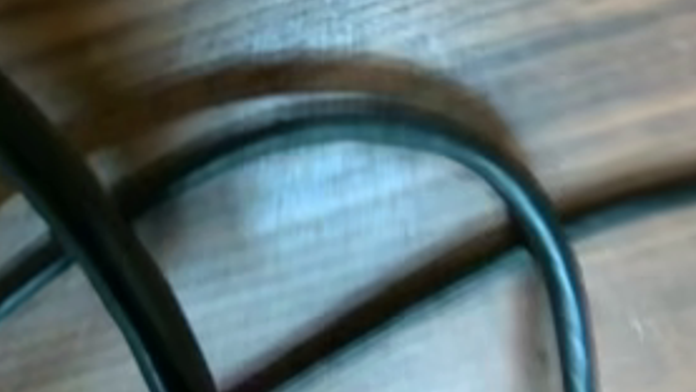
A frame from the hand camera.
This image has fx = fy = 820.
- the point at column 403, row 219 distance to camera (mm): 107
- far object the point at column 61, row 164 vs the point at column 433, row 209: point at column 433, row 209
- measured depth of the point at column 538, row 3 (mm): 90
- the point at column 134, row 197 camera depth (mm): 94
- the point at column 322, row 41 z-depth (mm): 87
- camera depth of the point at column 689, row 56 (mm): 99
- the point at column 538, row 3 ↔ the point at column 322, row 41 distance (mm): 23
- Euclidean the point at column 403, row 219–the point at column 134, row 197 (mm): 34
